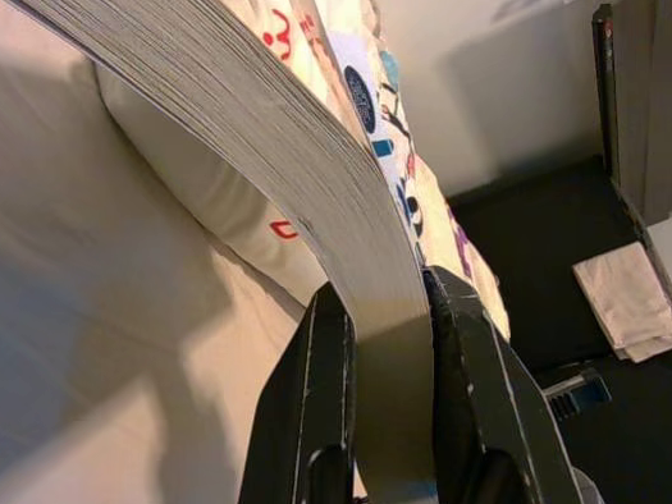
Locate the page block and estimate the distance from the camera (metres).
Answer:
(360, 314), 0.078 metres

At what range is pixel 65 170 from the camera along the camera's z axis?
21.1 cm

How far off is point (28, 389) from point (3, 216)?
0.058 m

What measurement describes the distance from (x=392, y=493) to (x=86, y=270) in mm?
163

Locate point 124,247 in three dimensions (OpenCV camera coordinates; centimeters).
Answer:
(-9.1, -0.2, 22.9)

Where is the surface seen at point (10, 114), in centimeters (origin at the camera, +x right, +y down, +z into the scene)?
(-12.0, -5.1, 19.4)

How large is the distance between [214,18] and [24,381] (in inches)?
6.12

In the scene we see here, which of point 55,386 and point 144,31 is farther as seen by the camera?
point 55,386

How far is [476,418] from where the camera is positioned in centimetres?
6.8

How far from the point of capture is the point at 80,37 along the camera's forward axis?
6.6 centimetres

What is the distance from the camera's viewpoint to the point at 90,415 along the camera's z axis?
19.3 centimetres

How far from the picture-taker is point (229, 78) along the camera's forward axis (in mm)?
67

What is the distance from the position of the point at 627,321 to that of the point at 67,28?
4.174 feet

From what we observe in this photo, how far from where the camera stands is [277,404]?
71 millimetres

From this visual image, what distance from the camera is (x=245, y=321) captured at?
30.6cm

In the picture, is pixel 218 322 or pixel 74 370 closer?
pixel 74 370

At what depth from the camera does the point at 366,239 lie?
75mm
